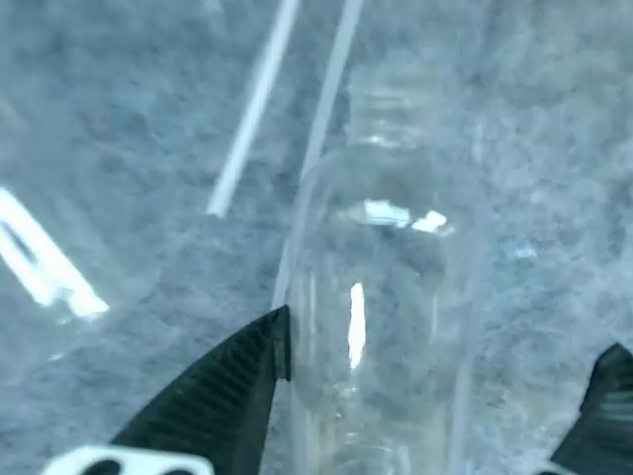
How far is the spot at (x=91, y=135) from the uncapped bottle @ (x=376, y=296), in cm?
8.1 cm
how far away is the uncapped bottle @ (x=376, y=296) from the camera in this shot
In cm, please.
11.1 cm
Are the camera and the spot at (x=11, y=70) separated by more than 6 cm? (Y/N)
Y
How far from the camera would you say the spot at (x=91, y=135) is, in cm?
11.1 cm
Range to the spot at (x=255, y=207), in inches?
4.5 in
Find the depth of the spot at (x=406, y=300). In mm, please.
111 mm
